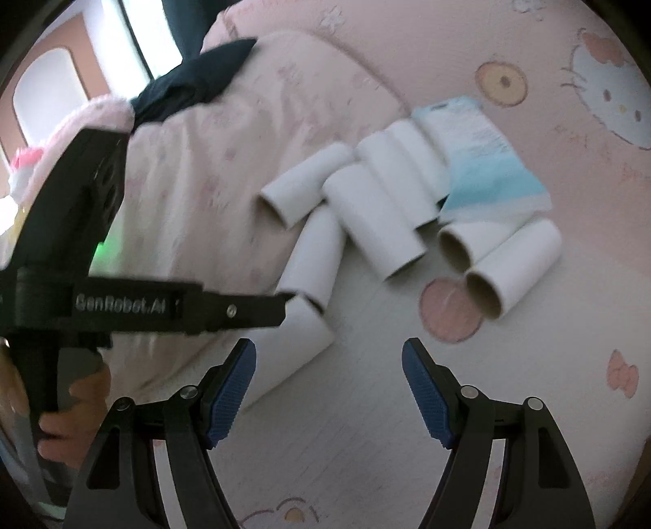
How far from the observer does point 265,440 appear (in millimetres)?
154

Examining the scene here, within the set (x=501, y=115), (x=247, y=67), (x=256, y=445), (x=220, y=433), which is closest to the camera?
(x=220, y=433)

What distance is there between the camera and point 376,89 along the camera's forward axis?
0.939ft

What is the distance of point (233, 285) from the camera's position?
233 millimetres

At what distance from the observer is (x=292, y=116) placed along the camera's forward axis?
27.1cm

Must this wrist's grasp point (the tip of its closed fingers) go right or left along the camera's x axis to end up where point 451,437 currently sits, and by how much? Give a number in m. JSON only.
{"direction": "right", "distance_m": 0.035}

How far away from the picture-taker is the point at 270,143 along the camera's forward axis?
26.3cm

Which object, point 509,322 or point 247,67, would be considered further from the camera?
point 247,67

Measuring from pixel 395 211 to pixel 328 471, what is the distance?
8.21 inches

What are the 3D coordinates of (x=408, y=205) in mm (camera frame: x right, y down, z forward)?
(72, -60, 206)

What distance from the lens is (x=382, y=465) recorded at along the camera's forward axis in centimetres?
12.6

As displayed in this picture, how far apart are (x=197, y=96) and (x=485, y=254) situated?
0.402 meters

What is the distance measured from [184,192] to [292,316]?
0.179 meters

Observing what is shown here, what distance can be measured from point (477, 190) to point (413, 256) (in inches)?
3.26

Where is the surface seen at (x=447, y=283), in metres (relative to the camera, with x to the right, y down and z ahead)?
(0.104, 0.009, 0.196)

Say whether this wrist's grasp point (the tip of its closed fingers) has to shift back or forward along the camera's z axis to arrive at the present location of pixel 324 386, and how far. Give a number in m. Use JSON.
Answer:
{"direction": "forward", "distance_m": 0.042}

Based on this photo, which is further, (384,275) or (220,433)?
(384,275)

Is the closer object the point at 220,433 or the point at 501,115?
the point at 220,433

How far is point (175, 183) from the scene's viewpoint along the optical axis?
0.223 meters

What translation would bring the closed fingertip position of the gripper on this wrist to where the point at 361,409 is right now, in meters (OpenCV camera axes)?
(0.023, 0.058, 0.026)

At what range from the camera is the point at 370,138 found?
0.722 feet

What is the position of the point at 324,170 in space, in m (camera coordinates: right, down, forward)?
(-0.003, -0.101, 0.229)

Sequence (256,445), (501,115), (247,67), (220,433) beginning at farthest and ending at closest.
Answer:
1. (247,67)
2. (501,115)
3. (256,445)
4. (220,433)

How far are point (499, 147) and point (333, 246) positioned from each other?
0.185 m

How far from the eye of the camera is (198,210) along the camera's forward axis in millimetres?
223

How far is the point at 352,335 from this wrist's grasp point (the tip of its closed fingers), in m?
0.066

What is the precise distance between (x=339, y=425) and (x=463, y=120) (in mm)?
311
